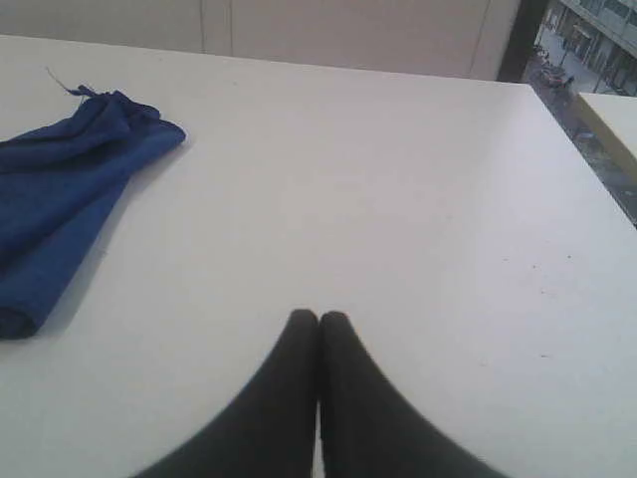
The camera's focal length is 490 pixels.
Operator: Please compare the point at [451, 394] and the point at [269, 105] and say which is nearer to the camera.
Robot: point at [451, 394]
Operator: Of the point at [368, 108] and the point at [381, 153], which sits deeper in the scene?
Robot: point at [368, 108]
Operator: From this vantage point, how far off is the point at [110, 115], in mm? Digits only.
Robot: 445
Operator: What's the length of the vector from the point at [451, 394] to the point at [110, 115], in mm? Digits only.
Robot: 364
Operator: How far away from the viewer does the point at [95, 325] sit, in mm? Digits only.
Robot: 301
Operator: Please report the distance between the lens and the point at [251, 337]. Give it in mm. Digits only.
Robot: 306
Operator: The point at [251, 337] is how far from the point at [368, 108], in mm? Digits only.
Robot: 368
